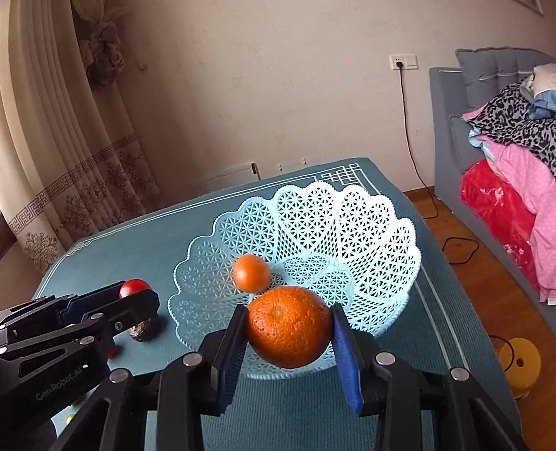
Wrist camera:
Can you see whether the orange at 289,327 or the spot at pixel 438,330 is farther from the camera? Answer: spot at pixel 438,330
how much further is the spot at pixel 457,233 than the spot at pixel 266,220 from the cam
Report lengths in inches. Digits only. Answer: 35.3
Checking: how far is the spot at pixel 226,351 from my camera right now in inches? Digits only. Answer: 3.2
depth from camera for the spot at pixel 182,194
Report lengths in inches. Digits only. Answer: 58.9
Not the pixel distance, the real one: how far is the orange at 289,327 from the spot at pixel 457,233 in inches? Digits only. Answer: 58.9
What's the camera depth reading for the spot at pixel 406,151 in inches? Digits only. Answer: 55.0
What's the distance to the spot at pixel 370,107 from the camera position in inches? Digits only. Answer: 49.8
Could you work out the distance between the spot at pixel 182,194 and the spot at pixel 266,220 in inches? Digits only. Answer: 52.8
